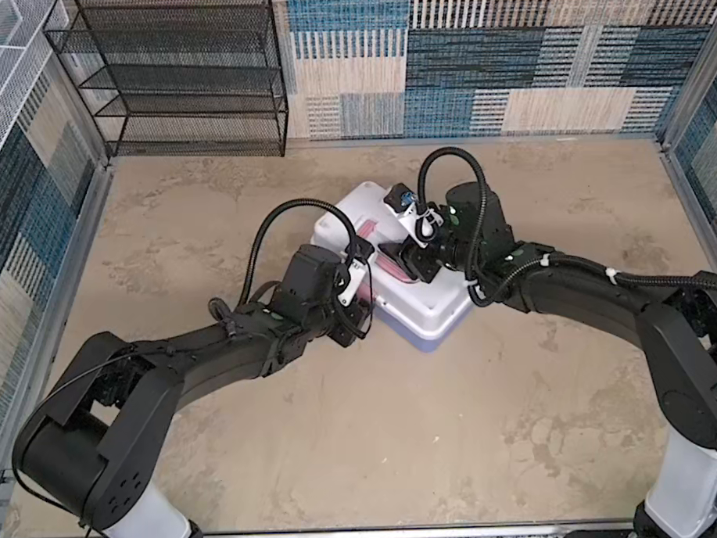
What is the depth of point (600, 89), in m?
1.190
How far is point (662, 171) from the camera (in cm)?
118.4
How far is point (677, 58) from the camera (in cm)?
113.2
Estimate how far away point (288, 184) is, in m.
1.181
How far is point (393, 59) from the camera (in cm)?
112.7
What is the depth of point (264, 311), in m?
0.698
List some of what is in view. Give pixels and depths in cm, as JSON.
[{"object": "black wire shelf rack", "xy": [166, 68], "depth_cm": 112.9}]
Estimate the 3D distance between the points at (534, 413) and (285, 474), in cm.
37.3
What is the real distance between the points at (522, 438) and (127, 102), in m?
0.923
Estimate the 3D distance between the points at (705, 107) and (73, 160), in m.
1.241
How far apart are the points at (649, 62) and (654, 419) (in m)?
0.655
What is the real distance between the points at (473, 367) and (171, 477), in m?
0.471
